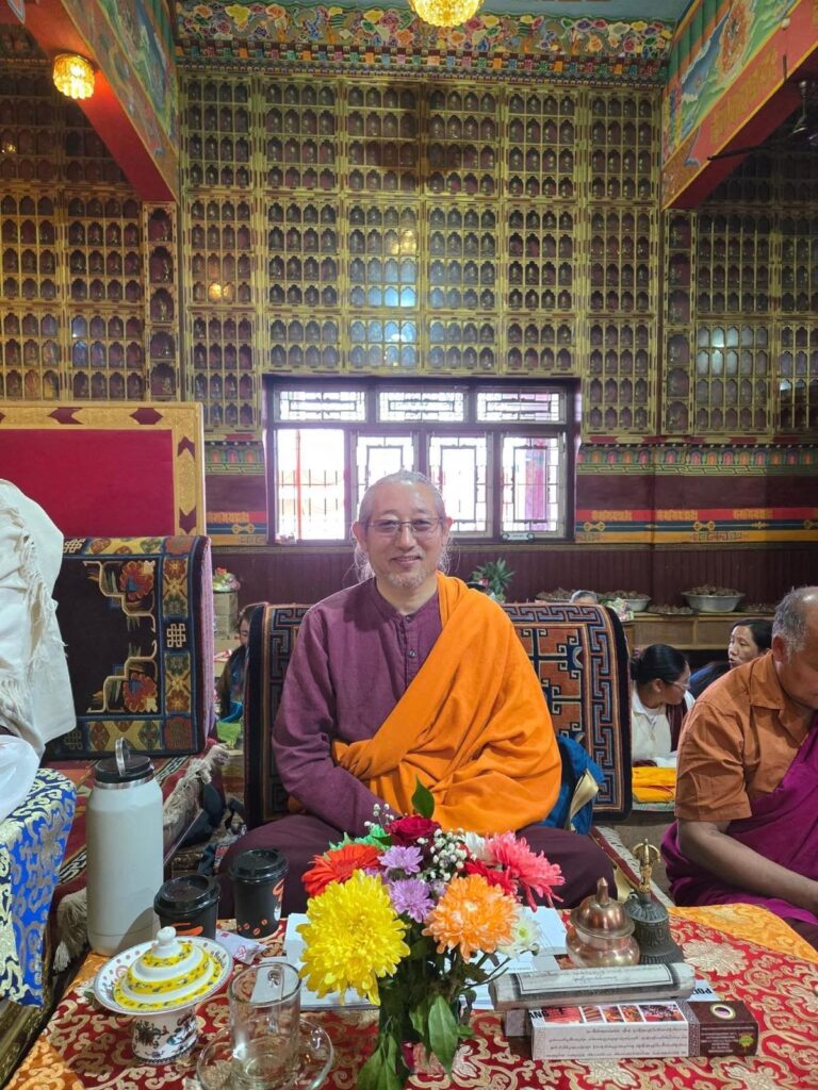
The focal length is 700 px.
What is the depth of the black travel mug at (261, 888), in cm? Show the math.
Edges: (258, 848), (258, 939)
Real size ≈ 15.0 cm
Size in pixels = 939 − 848 = 91 px
Depth = focal length × real size ÷ size in pixels = 700 × 15.0 ÷ 91 = 115.4 cm
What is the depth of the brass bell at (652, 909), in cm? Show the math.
Edges: (640, 844), (669, 965)
Real size ≈ 18.0 cm
Size in pixels = √((669 − 640)² + (965 − 844)²) = 124 px
Depth = focal length × real size ÷ size in pixels = 700 × 18.0 ÷ 124 = 101.6 cm
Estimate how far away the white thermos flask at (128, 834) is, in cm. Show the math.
Edges: (120, 740), (120, 951)
Real size ≈ 35.1 cm
Size in pixels = 951 − 740 = 211 px
Depth = focal length × real size ÷ size in pixels = 700 × 35.1 ÷ 211 = 116.4 cm
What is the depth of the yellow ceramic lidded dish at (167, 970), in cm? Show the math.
Edges: (116, 978), (221, 978)
Real size ≈ 13.9 cm
Size in pixels = 221 − 116 = 105 px
Depth = focal length × real size ÷ size in pixels = 700 × 13.9 ÷ 105 = 92.7 cm
